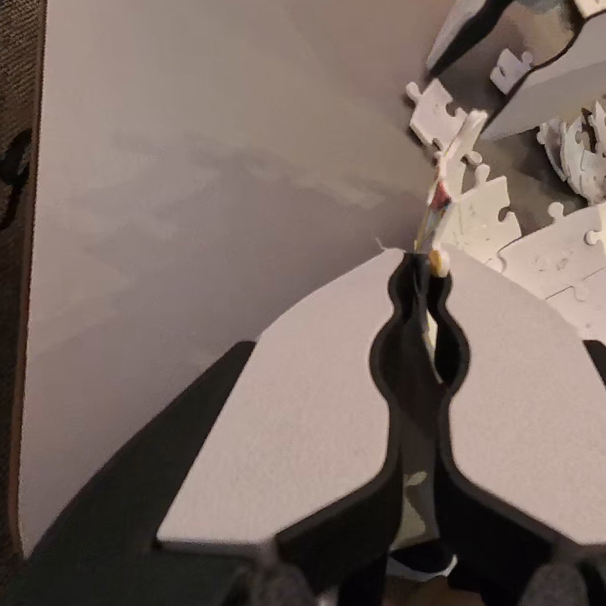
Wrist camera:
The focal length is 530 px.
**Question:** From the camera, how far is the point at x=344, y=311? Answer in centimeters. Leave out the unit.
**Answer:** 10

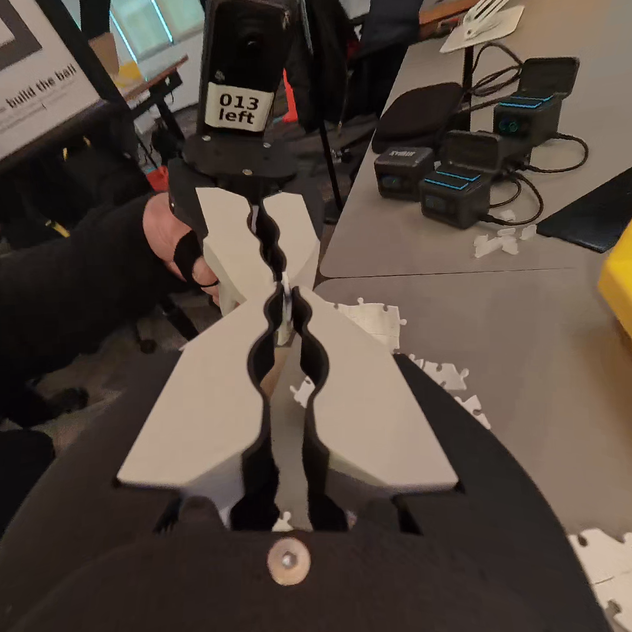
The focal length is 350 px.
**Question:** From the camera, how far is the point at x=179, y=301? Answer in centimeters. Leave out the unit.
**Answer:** 178

